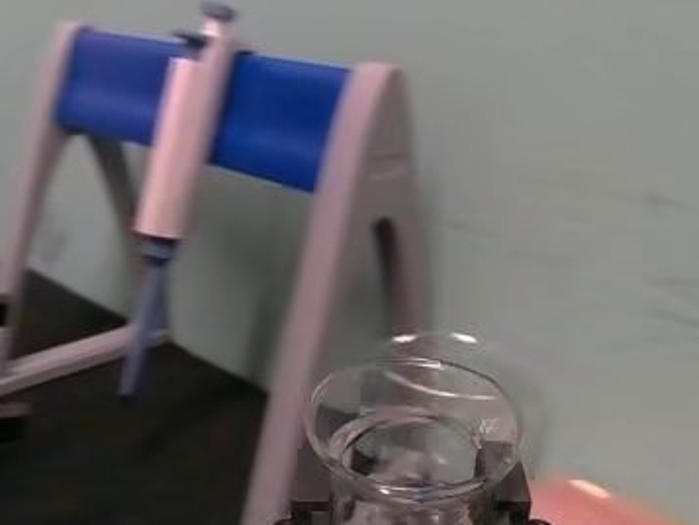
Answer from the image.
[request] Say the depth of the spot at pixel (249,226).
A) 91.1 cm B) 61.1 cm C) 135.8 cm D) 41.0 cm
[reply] B
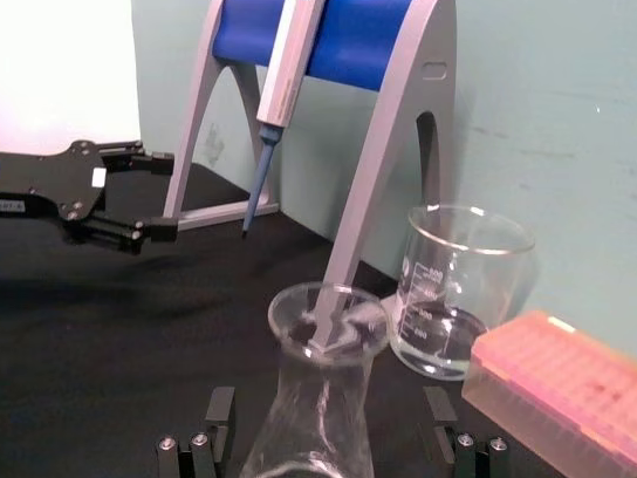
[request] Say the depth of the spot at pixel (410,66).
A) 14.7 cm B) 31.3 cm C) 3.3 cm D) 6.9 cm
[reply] B
